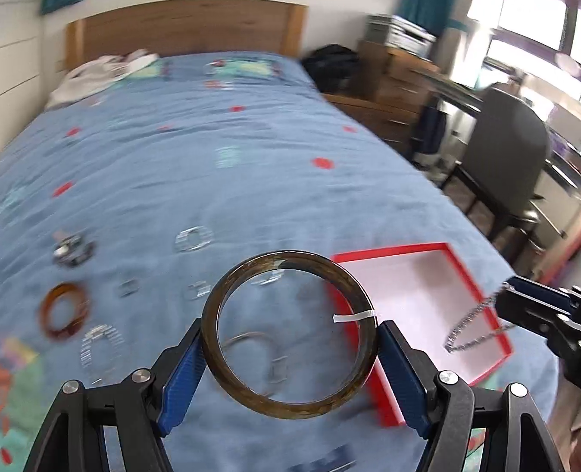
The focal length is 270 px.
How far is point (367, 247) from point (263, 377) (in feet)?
0.79

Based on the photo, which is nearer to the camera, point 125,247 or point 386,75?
point 125,247

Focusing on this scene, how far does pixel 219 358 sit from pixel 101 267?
0.29 metres

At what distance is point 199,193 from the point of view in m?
0.41

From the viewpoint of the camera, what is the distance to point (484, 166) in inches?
35.31

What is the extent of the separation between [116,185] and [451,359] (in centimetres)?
58.9

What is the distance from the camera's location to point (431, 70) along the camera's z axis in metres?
1.38

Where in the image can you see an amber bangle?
(63, 311)

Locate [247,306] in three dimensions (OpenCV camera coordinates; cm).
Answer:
(-4.8, 7.6, 28.1)

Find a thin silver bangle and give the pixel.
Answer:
[252,339]

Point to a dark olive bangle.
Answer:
[215, 348]

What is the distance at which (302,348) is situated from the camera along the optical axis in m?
0.26

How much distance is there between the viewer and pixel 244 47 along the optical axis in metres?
1.35

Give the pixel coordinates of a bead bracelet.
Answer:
(71, 248)

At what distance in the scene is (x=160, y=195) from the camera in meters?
0.39

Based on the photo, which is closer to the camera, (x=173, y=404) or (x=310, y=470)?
(x=173, y=404)

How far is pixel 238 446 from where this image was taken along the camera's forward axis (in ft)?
0.58

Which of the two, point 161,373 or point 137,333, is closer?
point 161,373

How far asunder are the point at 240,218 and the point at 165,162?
0.743 ft

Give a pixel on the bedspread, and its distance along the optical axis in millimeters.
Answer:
(203, 166), 473 millimeters

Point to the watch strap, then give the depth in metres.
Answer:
(472, 326), 0.299 metres

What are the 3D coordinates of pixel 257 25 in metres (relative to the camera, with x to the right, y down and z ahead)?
(-0.206, -1.326, 1.268)

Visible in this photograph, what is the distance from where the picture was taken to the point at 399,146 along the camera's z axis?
1.83m
